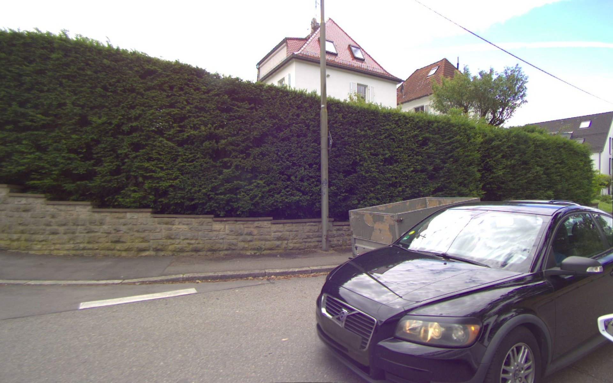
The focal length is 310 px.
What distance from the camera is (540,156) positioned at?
1335 centimetres

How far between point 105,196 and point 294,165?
14.3ft

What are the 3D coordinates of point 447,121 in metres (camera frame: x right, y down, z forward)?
(4.46, -2.23, 10.11)

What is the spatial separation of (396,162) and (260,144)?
12.9 feet

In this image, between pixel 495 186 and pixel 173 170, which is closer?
pixel 173 170

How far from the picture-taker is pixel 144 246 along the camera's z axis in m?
6.67

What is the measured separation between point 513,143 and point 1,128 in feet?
51.9

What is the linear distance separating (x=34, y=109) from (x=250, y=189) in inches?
191

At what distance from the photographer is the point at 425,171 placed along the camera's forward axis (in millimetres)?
9640

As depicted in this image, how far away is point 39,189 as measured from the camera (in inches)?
278

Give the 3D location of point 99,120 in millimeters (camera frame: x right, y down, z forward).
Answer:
(-4261, -1425, 6398)

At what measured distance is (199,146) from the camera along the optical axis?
684 centimetres

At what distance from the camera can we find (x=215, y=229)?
7.02 m

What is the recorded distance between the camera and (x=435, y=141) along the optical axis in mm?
9793

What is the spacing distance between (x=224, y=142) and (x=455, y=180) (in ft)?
24.4

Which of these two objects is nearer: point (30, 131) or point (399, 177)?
point (30, 131)

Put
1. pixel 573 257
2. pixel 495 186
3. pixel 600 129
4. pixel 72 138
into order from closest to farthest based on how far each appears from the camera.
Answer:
pixel 573 257
pixel 72 138
pixel 495 186
pixel 600 129

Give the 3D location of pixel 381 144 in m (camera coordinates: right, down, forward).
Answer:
(1.99, -1.31, 8.62)

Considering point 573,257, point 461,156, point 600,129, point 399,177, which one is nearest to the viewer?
point 573,257

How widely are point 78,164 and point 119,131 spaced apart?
39.7 inches

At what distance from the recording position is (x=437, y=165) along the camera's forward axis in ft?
32.2

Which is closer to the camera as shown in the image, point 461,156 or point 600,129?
point 461,156

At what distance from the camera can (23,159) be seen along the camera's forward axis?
6.41 m
